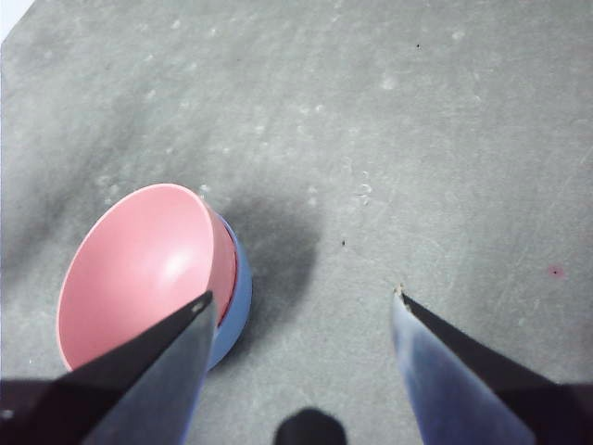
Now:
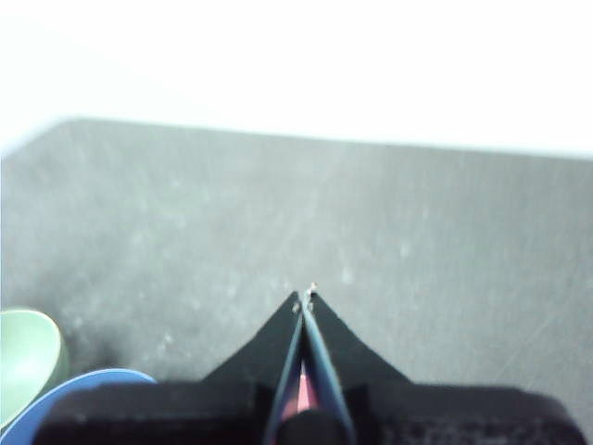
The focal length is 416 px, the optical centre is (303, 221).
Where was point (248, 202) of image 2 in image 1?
[260, 22]
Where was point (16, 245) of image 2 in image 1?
[39, 129]
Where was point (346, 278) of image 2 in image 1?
[387, 84]
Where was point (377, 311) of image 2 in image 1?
[430, 112]
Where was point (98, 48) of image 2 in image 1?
out of view
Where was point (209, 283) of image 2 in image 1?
[235, 124]
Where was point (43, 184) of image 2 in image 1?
[46, 61]
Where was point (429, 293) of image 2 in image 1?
[494, 77]
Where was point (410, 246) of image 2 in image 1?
[466, 24]
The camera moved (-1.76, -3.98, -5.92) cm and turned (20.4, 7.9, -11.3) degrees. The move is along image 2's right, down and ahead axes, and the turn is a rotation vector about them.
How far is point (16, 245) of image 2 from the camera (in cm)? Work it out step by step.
Match in image 1: (39, 129)
Lens distortion: small
Corrected for the turn = (39, 129) rotated by (-20.4, -7.9, 11.3) degrees = (-26, 217)
Shift in x = -26 − 16 = -42 px
Pixels from centre = -26 − 303 = -329 px
Depth = (focal length × move right − pixels from centre × move ahead) ÷ shift = (416 × (-1.76) − (-329) × (-5.92)) ÷ (-42) = (-732.16 − 1947.68) ÷ (-42) = -2679.84 ÷ (-42) = 63.8 cm
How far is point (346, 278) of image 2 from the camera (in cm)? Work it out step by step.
Match in image 1: (387, 84)
Lens distortion: small
Corrected for the turn = (387, 84) rotated by (-20.4, -7.9, 11.3) degrees = (335, 249)
Shift in y = 249 − 278 = -29 px
Pixels from centre = 249 − 221 = 28 px
Depth = (focal length × move down − pixels from centre × move ahead) ÷ shift = (416 × (-3.98) − 28 × (-5.92)) ÷ (-29) = (-1655.68 − (-165.76)) ÷ (-29) = -1489.92 ÷ (-29) = 51.4 cm
